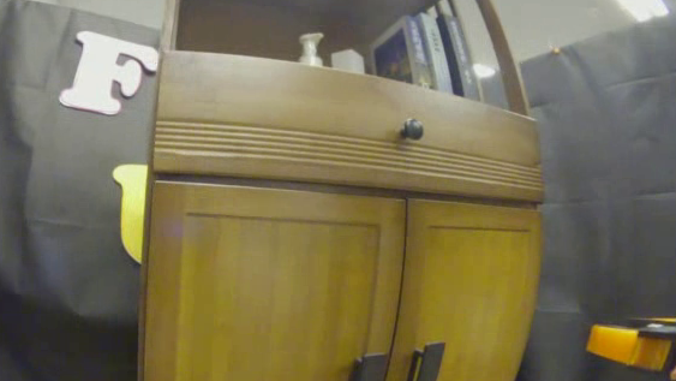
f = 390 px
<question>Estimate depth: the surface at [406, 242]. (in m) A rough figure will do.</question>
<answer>Approximately 0.48 meters.</answer>
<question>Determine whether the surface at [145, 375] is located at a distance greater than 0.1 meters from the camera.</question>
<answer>Yes</answer>
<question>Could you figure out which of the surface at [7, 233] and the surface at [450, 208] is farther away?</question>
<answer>The surface at [7, 233], I'd say.</answer>
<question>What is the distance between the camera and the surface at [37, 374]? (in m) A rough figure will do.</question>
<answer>Roughly 0.63 meters from the viewpoint.</answer>
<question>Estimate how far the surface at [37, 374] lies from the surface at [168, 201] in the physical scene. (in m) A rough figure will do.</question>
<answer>Straight line: 0.79 meters.</answer>
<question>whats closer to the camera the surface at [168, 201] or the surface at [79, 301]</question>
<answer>Looks like the surface at [168, 201].</answer>
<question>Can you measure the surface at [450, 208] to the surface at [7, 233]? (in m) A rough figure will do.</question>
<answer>Just about 0.91 meters.</answer>
